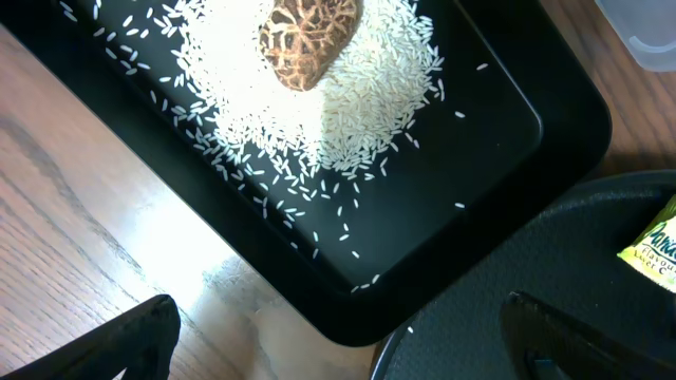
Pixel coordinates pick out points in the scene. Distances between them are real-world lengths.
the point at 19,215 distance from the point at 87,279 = 5.4 centimetres
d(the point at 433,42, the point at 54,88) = 21.5 centimetres
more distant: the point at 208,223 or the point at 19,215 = the point at 19,215
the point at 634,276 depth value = 23.3 centimetres
